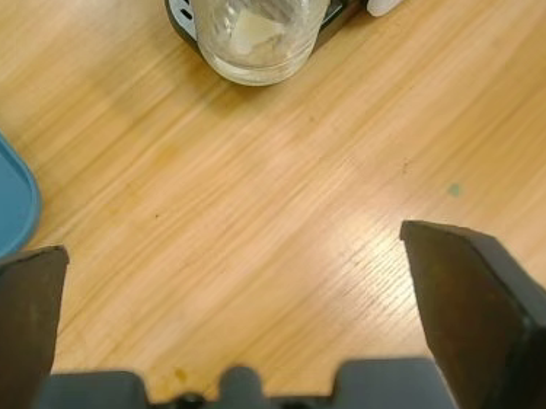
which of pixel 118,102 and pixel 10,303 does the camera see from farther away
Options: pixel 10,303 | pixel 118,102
pixel 118,102
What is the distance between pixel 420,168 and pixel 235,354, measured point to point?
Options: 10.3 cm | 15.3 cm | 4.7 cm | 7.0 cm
15.3 cm
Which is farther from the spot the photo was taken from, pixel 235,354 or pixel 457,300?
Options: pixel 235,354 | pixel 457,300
pixel 235,354
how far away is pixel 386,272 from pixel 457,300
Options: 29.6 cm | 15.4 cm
15.4 cm
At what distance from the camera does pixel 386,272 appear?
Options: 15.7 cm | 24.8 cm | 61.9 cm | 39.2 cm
24.8 cm
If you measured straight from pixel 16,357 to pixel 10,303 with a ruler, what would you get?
1.2 cm
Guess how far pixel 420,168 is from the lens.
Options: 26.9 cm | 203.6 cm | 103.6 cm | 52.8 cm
26.9 cm
